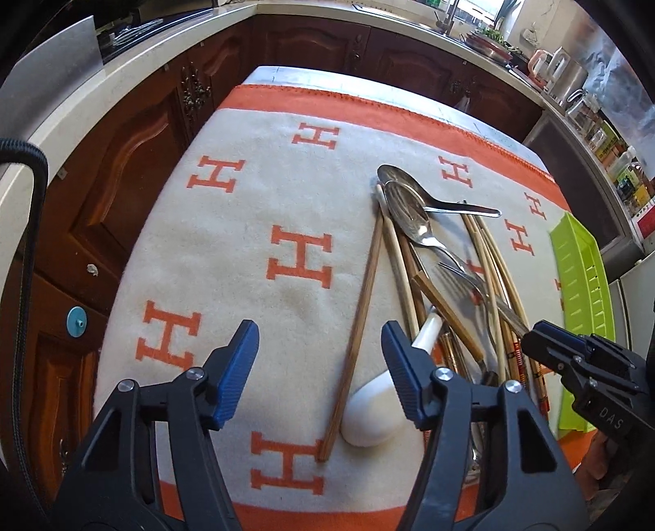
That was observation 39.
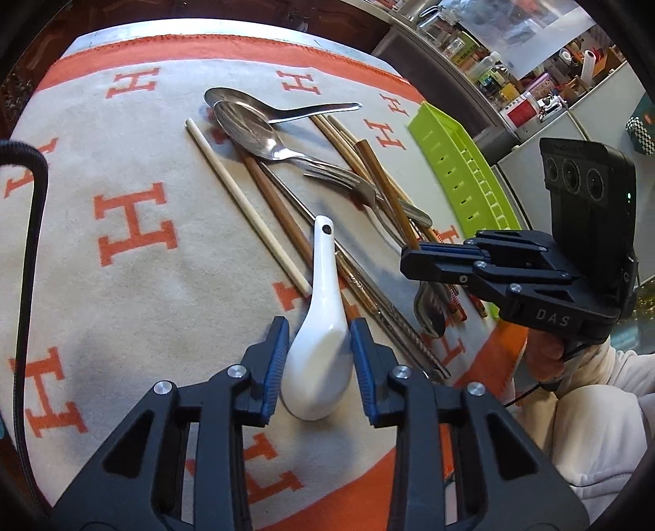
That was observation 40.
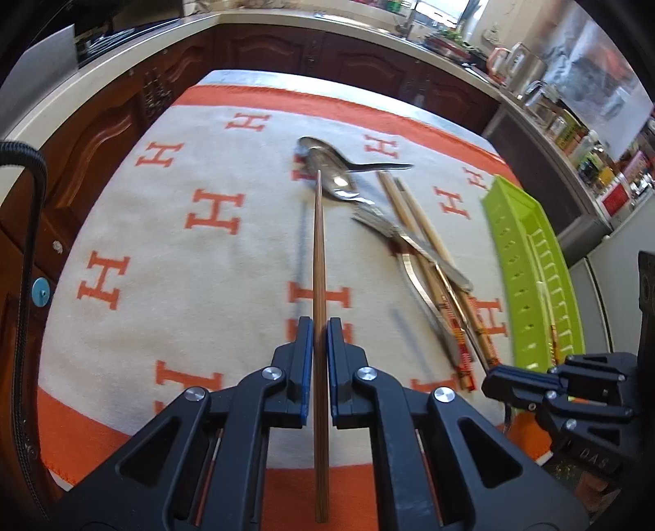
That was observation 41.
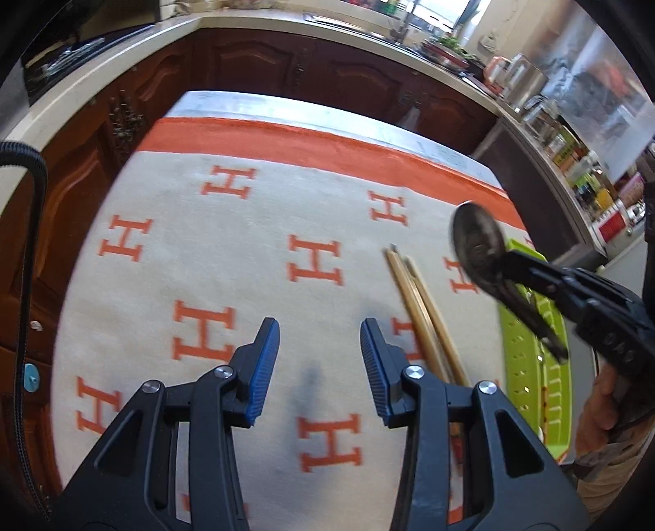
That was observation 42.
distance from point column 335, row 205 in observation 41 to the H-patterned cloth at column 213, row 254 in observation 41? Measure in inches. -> About 4.6 inches
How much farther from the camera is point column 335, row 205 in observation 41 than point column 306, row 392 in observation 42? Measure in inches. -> 2.8 inches
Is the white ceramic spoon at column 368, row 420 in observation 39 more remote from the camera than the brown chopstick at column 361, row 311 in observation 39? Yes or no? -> No
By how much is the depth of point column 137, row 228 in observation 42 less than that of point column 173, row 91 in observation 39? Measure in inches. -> 4.7 inches
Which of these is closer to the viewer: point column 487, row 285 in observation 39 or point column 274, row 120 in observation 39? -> Point column 487, row 285 in observation 39
